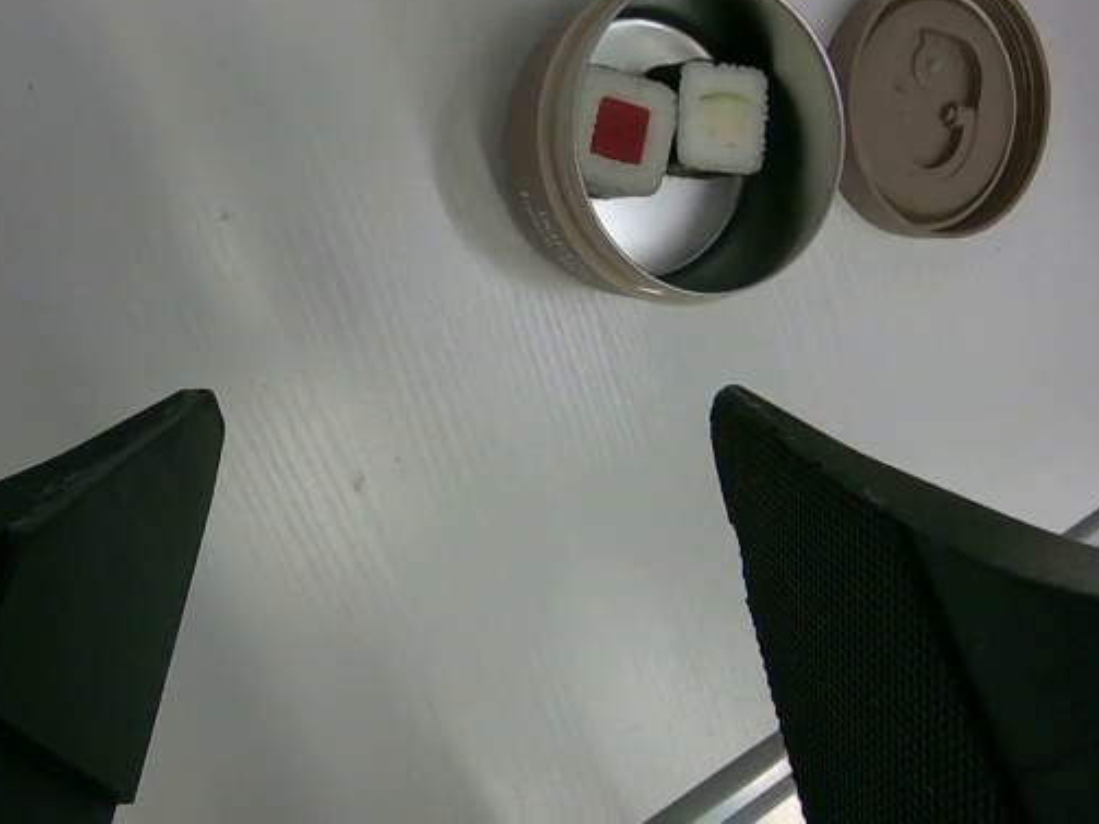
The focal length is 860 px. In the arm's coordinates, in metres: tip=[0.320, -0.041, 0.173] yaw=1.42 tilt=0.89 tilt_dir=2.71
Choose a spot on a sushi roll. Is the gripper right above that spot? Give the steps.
Sushi roll: pixel (628, 112)
Where the gripper would land: (318, 345)
Gap right in the picture: about 0.103 m
Gap up in the picture: about 0.080 m
Picture right, in the arm's axes = (cos(yaw), sin(yaw)) = (cos(1.42), sin(1.42)) = (0.150, 0.989)
Picture up, in the arm's axes = (-sin(yaw), cos(yaw)) = (-0.989, 0.150)
Move = gap right * picture right + gap up * picture up = 0.103 * (0.150, 0.989) + 0.080 * (-0.989, 0.150) = (-0.064, 0.114) m
Target = tip + move = (0.320, -0.041) + (-0.064, 0.114) = (0.256, 0.073) m
Distance to move = sqrt((-0.064)^2 + 0.114^2) = 0.131 m
Lined up (within 0.02 m)? 0.131 >= 0.02, so no
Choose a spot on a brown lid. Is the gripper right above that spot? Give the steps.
Brown lid: pixel (938, 57)
Where the gripper would land: (318, 345)
Gap right in the picture: about 0.275 m
Gap up in the picture: about 0.121 m
Picture right, in the arm's axes = (cos(yaw), sin(yaw)) = (cos(1.42), sin(1.42)) = (0.150, 0.989)
Picture up, in the arm's axes = (-sin(yaw), cos(yaw)) = (-0.989, 0.150)
Move = gap right * picture right + gap up * picture up = 0.275 * (0.150, 0.989) + 0.121 * (-0.989, 0.150) = (-0.078, 0.290) m
Target = tip + move = (0.320, -0.041) + (-0.078, 0.290) = (0.242, 0.249) m
Distance to move = sqrt((-0.078)^2 + 0.290^2) = 0.300 m
Lined up (within 0.02 m)? 0.300 >= 0.02, so no
